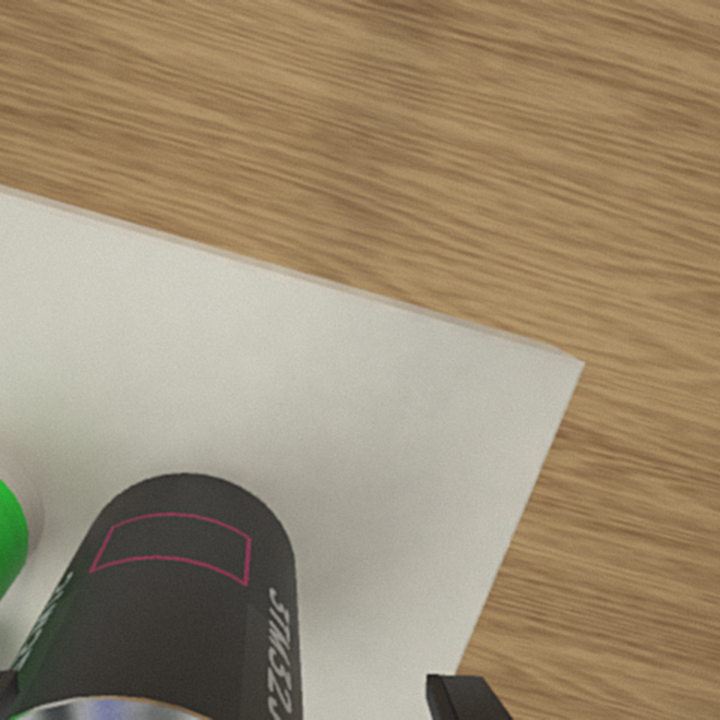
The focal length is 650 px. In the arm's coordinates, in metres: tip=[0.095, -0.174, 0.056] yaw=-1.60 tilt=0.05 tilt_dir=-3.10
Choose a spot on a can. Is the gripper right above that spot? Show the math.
Can: pixel (170, 612)
Where the gripper would land: (247, 447)
Gap right in the picture ~ -0.014 m
Gap up in the picture ~ -0.007 m
Picture right, in the arm's axes = (cos(yaw), sin(yaw)) = (cos(-1.60), sin(-1.60)) = (-0.029, -1.000)
Picture up, in the arm's axes = (-sin(yaw), cos(yaw)) = (1.000, -0.029)
Move = gap right * picture right + gap up * picture up = -0.014 * (-0.029, -1.000) + (-0.007) * (1.000, -0.029) = (-0.007, 0.014) m
Target = tip + move = (0.095, -0.174) + (-0.007, 0.014) = (0.088, -0.160) m
Length of the move = sqrt((-0.007)**2 + 0.014**2) = 0.016 m
Lined up (within 0.02 m)? 0.016 < 0.02, so yes
